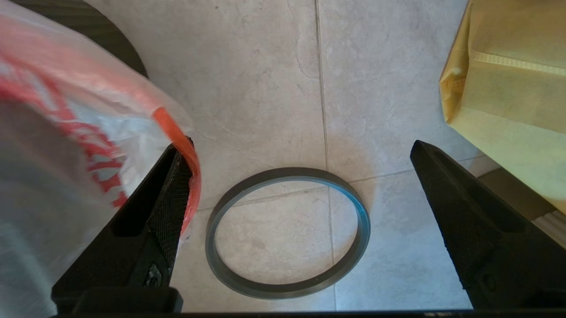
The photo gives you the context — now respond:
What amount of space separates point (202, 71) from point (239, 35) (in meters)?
0.057

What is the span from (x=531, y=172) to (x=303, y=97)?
0.908 feet

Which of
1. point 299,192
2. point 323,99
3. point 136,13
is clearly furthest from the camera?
point 299,192

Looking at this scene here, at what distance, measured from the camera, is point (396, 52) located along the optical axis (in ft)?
1.092

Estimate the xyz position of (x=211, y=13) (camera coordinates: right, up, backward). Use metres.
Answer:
(-0.074, 0.149, -0.287)

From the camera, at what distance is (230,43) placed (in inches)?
11.96

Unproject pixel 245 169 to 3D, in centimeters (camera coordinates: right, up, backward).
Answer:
(-5.2, -1.4, -38.4)

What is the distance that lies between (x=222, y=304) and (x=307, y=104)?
1.324ft

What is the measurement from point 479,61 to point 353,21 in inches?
5.48

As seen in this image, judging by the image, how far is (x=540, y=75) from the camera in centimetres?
24.9

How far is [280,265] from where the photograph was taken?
0.482 meters

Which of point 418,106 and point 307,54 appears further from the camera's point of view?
point 418,106

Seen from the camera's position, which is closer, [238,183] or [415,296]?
[238,183]

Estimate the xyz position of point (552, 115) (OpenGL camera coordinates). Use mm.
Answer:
(248, 41, -257)

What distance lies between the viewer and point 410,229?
489mm

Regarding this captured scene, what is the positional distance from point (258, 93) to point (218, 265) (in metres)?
0.283

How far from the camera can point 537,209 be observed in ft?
1.188

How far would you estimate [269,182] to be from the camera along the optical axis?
15.25 inches

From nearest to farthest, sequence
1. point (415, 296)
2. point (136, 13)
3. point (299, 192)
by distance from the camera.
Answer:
point (136, 13) < point (299, 192) < point (415, 296)

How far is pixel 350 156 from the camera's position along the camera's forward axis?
1.304ft

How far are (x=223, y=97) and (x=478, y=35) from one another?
0.937 feet

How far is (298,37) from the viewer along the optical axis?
1.018 feet

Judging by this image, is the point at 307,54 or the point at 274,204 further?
the point at 274,204
